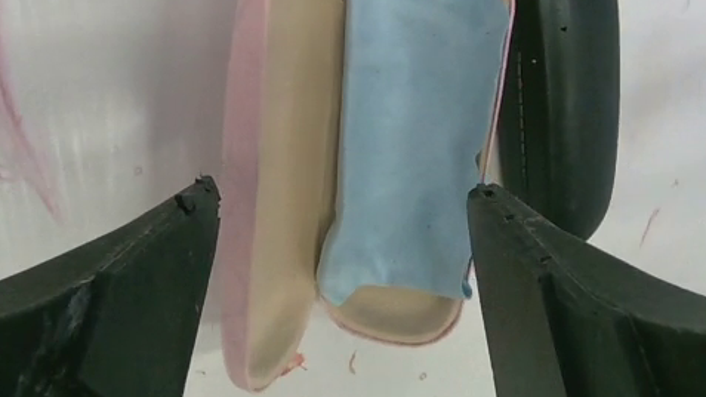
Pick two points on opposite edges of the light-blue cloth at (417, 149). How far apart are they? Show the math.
Real span ≈ 5.1 cm
Endpoints: (341, 141), (475, 156)
Span in the image = √((475 - 341)² + (156 - 141)²) = 135 px
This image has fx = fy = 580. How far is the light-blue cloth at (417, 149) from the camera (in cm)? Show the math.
Depth = focal length × real span / span in the image = 580 × 5.1 / 135 = 21.9 cm
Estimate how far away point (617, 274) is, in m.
0.09
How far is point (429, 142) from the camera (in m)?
0.23
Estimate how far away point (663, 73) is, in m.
0.36
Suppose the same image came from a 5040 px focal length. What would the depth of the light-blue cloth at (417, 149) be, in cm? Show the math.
Depth = focal length × real span / span in the image = 5040 × 5.1 / 135 = 190.4 cm
